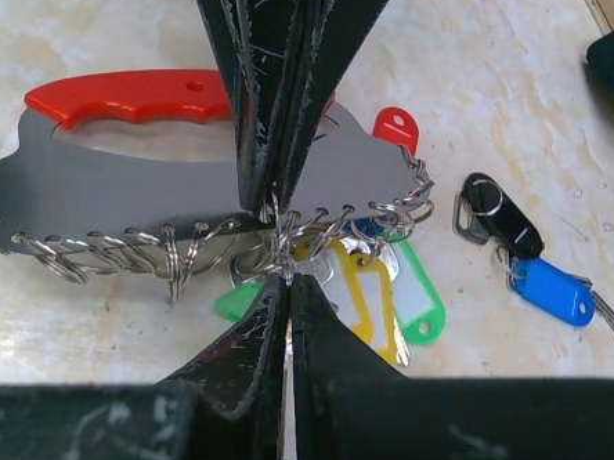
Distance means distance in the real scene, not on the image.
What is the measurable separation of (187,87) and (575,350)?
0.210m

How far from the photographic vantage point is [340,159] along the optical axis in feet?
0.652

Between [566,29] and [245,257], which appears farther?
[566,29]

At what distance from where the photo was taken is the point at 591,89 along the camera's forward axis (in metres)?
0.315

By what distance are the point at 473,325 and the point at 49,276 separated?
17.0 cm

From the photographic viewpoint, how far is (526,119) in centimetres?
28.6

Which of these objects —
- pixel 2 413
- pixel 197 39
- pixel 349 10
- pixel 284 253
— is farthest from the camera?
pixel 197 39

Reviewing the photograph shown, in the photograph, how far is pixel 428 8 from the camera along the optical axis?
283 mm

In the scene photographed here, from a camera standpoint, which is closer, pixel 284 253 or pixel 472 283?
pixel 284 253

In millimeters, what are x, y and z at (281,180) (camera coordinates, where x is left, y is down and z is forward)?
(7, -14, 151)

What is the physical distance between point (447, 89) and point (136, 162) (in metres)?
0.169

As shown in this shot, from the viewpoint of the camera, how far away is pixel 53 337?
175 mm

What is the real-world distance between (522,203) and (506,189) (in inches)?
0.42

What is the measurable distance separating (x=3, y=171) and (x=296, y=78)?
0.090 meters

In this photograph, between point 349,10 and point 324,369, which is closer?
point 324,369

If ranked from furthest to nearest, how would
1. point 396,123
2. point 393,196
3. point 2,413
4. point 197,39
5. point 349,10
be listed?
point 396,123, point 197,39, point 393,196, point 349,10, point 2,413

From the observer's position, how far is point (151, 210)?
157mm

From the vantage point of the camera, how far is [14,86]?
192mm

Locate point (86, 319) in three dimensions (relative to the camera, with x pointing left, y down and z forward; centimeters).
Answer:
(7.3, 3.0, 18.0)

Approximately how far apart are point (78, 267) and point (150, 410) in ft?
0.415

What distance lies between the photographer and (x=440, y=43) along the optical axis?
0.914 feet

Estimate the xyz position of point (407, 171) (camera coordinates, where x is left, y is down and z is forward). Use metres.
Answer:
(-0.037, -0.022, 0.202)

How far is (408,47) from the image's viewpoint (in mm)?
269
